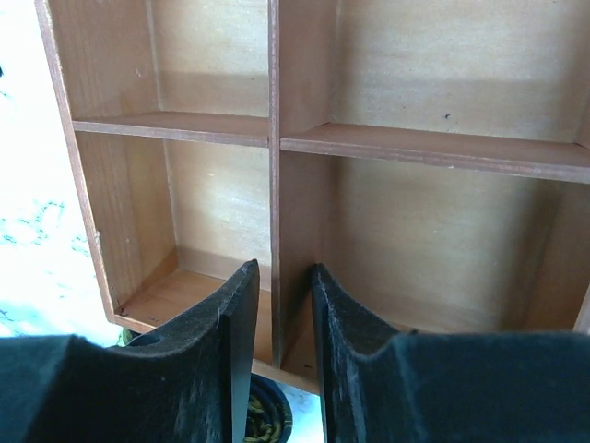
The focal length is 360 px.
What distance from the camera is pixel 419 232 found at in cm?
14.1

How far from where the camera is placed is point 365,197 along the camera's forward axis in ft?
0.474

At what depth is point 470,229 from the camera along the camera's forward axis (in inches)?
5.23

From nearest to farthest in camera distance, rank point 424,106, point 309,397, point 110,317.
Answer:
point 424,106 → point 110,317 → point 309,397

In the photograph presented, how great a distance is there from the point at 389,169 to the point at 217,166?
7.8 centimetres

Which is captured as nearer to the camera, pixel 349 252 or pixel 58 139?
pixel 349 252

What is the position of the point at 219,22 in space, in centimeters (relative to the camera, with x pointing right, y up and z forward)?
(-3.1, 8.0, 14.2)

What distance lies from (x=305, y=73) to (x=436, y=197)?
0.213ft

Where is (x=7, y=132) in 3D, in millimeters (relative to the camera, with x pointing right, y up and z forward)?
(-184, 58, 226)

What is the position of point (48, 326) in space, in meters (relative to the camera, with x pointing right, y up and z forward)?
(-0.206, -0.084, 0.295)

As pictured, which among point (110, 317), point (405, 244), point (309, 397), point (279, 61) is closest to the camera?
point (279, 61)

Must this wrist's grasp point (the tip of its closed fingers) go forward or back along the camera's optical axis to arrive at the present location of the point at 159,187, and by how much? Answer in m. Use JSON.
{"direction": "forward", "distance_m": 0.027}

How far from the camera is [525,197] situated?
0.122m

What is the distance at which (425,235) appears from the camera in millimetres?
141

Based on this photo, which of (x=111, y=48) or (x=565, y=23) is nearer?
(x=565, y=23)

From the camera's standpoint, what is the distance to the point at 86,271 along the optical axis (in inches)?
9.70

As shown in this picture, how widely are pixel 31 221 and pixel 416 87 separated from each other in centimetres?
26.5

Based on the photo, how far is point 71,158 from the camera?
13.9 cm

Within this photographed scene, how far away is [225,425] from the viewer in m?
0.082

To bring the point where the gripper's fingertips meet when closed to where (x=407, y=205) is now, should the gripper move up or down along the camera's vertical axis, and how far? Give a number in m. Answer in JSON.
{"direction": "up", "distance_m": 0.027}

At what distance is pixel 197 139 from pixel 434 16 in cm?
8.6

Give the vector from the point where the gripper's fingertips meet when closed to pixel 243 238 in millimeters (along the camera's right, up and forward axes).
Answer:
(-21, 12, 28)

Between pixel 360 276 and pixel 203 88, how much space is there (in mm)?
107

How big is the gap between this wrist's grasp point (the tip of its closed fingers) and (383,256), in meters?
0.042

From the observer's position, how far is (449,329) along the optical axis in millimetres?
152

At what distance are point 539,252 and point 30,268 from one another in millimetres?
327
